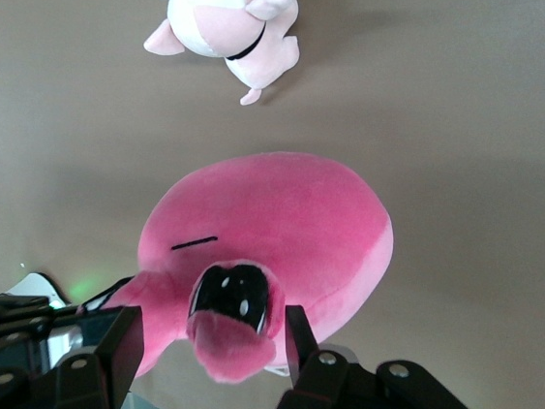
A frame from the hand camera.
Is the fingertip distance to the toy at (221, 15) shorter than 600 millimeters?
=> Yes
